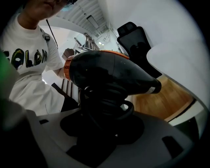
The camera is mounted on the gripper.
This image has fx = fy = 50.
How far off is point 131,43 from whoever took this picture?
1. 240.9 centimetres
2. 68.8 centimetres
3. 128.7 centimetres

2

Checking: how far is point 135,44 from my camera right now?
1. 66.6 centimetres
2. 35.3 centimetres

1

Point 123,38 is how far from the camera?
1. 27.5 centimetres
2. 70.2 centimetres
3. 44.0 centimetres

2

